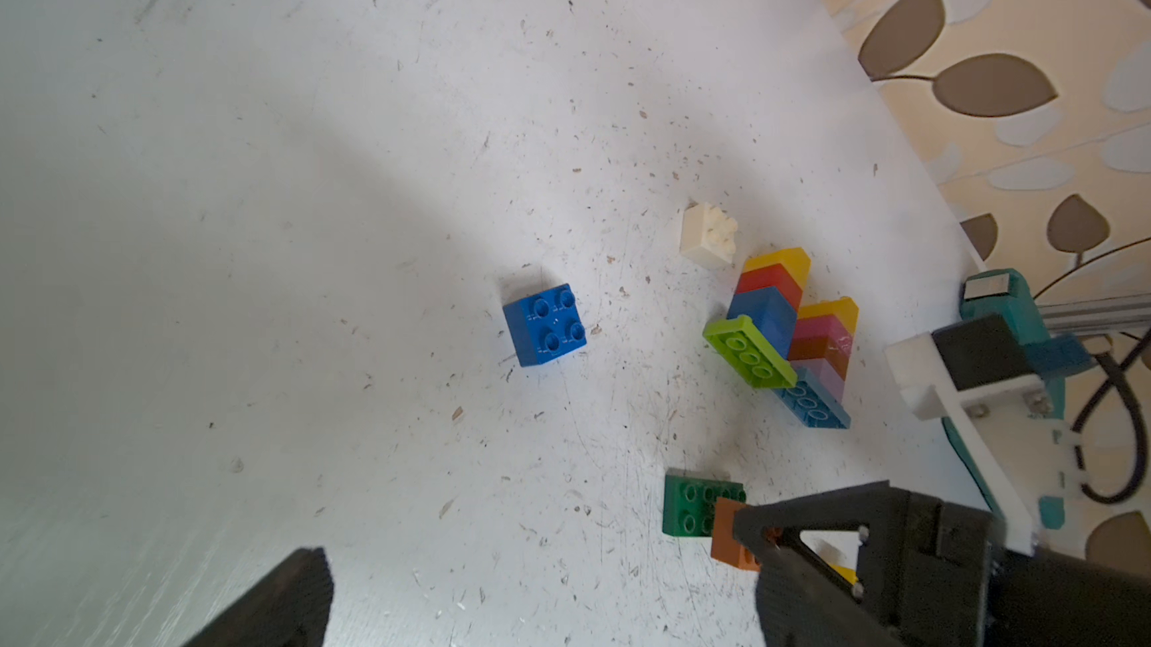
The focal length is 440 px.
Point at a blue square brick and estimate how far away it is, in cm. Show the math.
Pixel: (543, 320)
Edges: (511, 338), (578, 315)
Apparent span = √((578 − 511)² + (338 − 315)²) = 71 px
Actual span ≈ 3.6 cm
Depth = focal length × actual span / apparent span = 440 × 3.6 / 71 = 22.3 cm
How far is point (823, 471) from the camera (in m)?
0.362
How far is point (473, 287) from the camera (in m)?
0.221
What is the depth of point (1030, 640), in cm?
15.7
